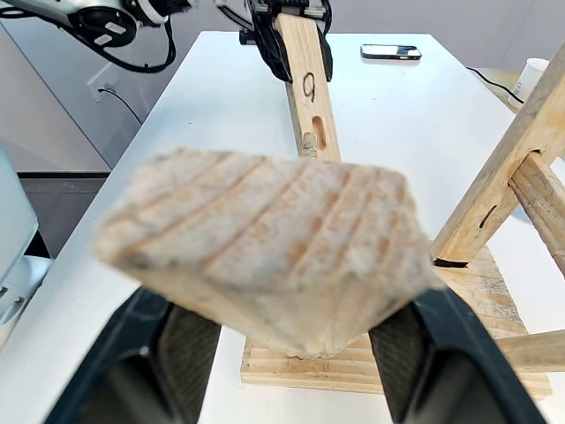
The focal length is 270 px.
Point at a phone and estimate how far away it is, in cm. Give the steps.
Position in the image: (388, 53)
Edge pixels: (360, 51), (420, 53)
Size in the image = √((420 - 360)² + (53 - 51)²) = 60 px
True size ≈ 15.3 cm
Distance = focal length × true size / size in the image = 270 × 15.3 / 60 = 68.8 cm
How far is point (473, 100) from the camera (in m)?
0.535
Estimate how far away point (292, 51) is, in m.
0.243
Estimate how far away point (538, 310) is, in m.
0.255
